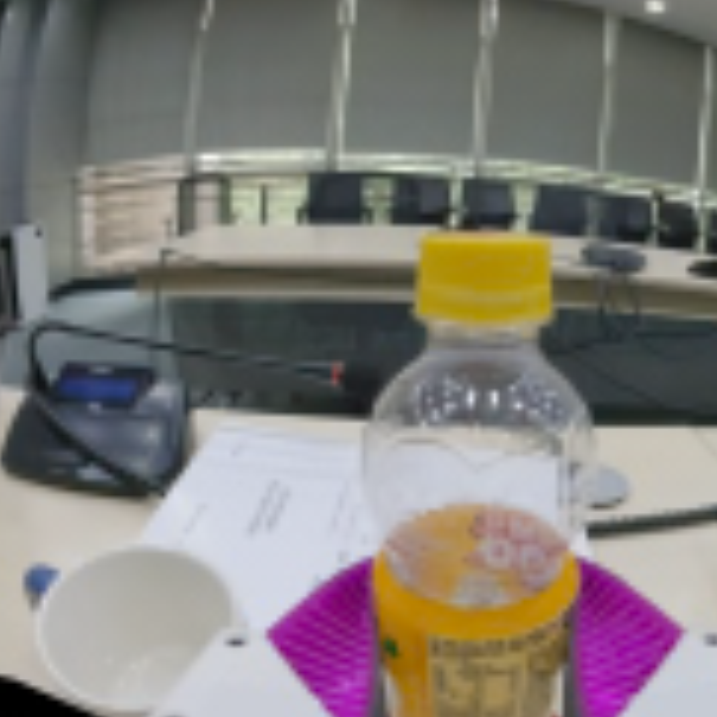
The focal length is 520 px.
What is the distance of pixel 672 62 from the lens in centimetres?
423.2

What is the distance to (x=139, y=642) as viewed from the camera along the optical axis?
0.690ft

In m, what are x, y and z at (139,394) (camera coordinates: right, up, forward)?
(-0.201, -0.031, 0.438)

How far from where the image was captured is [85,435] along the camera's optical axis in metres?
0.395

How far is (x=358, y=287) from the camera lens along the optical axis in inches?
58.54

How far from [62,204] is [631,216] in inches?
220.41

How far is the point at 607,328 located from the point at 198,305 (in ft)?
4.284

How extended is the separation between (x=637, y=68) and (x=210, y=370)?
523.3cm

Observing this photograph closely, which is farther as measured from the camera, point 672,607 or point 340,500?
point 340,500

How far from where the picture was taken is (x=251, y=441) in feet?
1.390

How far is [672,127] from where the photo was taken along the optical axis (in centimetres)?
452.1

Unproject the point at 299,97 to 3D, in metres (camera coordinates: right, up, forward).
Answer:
(-0.655, 2.380, 4.360)

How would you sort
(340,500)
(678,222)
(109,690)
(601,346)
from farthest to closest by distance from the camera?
(678,222) > (601,346) > (340,500) > (109,690)

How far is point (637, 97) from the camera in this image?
14.480ft

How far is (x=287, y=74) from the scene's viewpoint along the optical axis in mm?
4265

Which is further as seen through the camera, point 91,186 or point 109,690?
point 91,186

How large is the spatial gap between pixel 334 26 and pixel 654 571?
5.020 meters

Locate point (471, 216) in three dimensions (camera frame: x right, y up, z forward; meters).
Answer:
(0.972, 1.282, 4.447)

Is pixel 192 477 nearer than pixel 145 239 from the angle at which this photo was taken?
Yes

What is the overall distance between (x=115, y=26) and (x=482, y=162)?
411.1 cm

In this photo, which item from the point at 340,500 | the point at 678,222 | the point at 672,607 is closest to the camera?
the point at 672,607

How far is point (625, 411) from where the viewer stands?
1652 mm

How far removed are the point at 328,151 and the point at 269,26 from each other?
1406 mm
